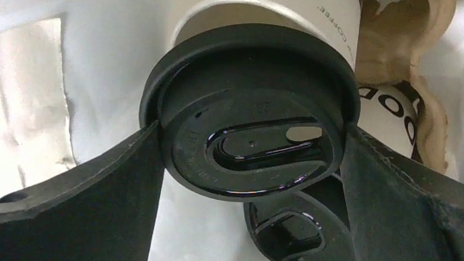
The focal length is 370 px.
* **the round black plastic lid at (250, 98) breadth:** 7 centimeters
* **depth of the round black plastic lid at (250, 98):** 12 centimeters
